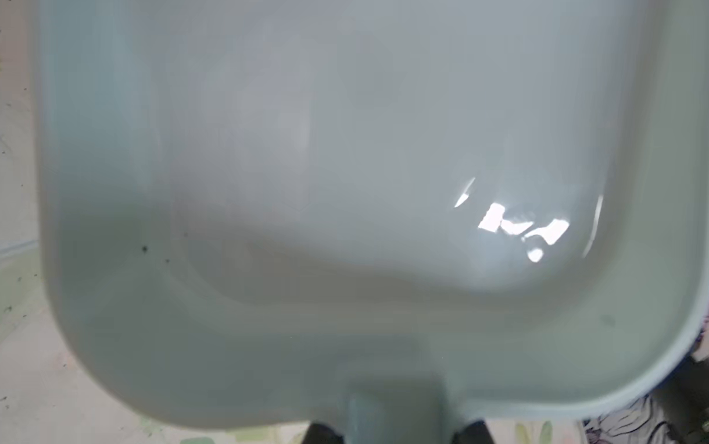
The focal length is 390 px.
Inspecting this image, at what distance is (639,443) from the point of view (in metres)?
0.690

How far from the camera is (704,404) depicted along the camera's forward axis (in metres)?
0.295

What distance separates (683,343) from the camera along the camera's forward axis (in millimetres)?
63

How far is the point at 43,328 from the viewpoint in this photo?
0.312 m

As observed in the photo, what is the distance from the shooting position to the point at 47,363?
1.013ft

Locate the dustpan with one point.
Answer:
(384, 72)

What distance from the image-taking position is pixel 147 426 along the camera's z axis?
1.095 feet

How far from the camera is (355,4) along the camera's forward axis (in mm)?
62
